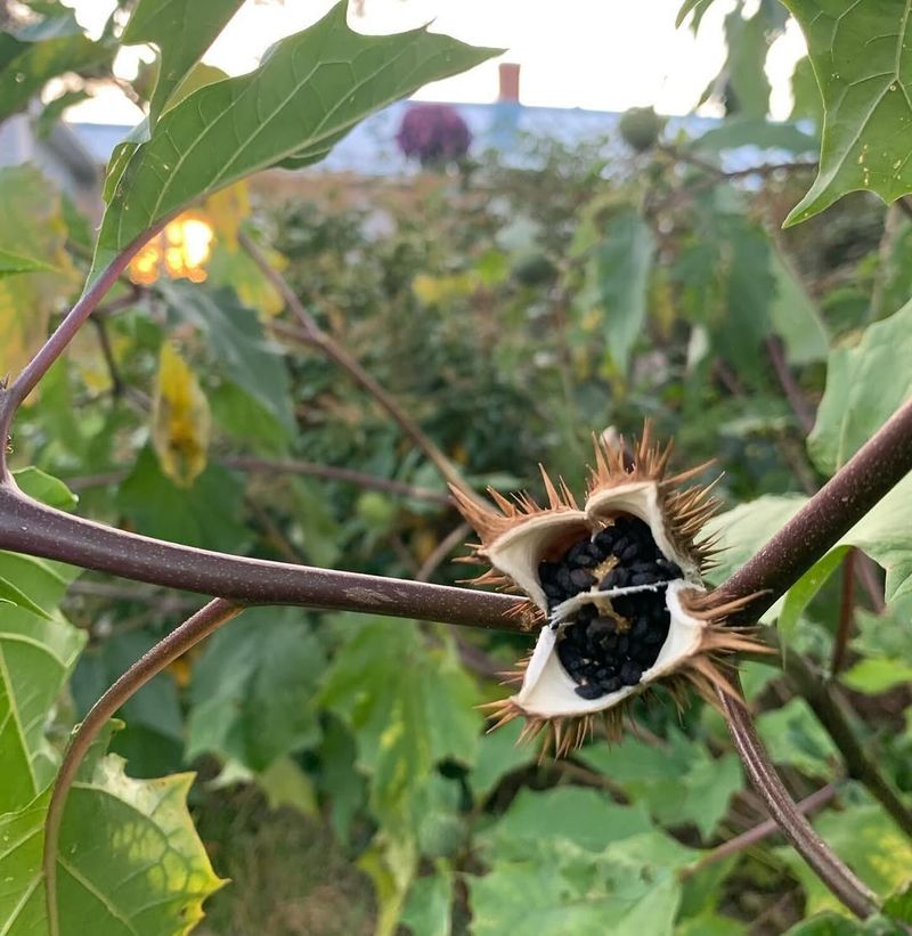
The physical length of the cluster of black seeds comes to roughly 3.6 centimetres.
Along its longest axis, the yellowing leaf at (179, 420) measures 5.2 centimetres.
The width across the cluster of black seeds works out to 2.4 centimetres.
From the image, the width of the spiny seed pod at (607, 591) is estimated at 5.4 centimetres.
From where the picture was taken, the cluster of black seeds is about 25.8 centimetres away.
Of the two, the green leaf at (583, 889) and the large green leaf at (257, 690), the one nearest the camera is the green leaf.
